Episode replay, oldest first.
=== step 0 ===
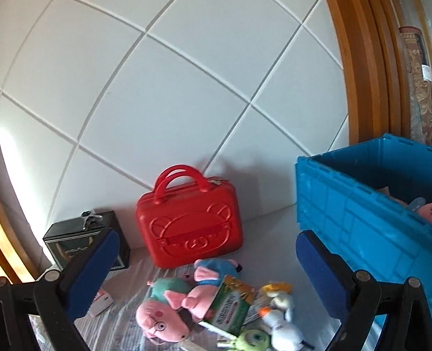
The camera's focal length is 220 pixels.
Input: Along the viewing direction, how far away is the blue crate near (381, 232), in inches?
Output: 9.9 inches
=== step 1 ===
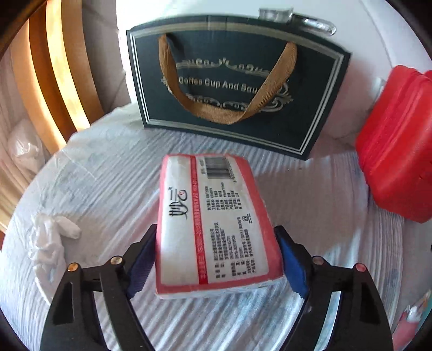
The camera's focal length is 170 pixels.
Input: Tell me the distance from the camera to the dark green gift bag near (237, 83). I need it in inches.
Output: 6.5 inches
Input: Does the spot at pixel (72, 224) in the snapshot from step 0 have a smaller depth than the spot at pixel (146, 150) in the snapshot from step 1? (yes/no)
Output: no
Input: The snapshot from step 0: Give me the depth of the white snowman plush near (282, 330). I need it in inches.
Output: 12.8 inches
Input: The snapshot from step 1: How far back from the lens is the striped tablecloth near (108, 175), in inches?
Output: 7.8 inches
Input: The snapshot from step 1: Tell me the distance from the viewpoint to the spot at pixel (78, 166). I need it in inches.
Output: 8.1 inches
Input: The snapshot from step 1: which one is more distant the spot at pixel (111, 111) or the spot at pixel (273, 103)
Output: the spot at pixel (111, 111)
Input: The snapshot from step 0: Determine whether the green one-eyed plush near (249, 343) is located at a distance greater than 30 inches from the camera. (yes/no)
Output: no
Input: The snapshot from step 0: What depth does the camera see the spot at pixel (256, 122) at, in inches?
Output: 28.2 inches
